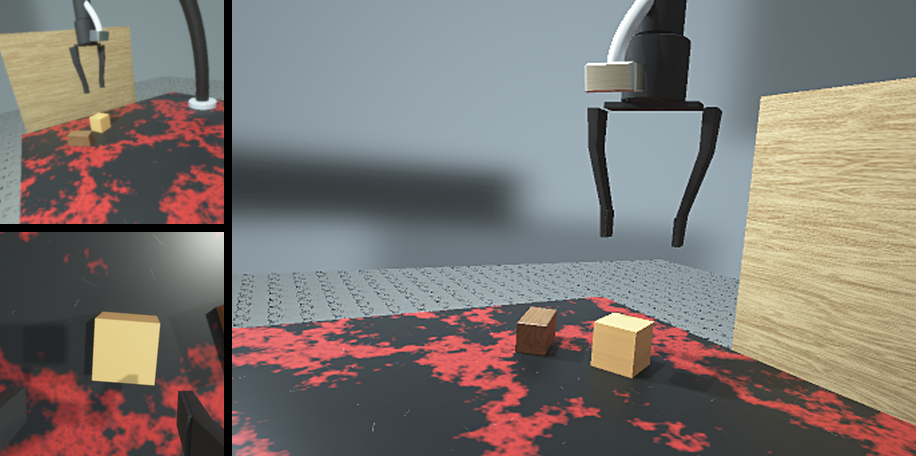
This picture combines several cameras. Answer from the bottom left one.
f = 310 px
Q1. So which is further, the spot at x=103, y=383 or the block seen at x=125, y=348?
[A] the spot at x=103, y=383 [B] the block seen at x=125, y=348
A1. A

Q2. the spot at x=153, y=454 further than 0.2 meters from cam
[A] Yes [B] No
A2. A

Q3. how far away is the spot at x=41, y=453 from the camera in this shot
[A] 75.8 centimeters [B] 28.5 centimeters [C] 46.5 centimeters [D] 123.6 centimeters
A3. B

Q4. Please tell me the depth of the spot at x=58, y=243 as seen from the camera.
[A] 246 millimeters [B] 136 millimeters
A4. A

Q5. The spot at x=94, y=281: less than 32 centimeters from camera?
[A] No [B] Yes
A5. B

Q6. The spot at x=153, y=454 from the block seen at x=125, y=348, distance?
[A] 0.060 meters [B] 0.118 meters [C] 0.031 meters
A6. B

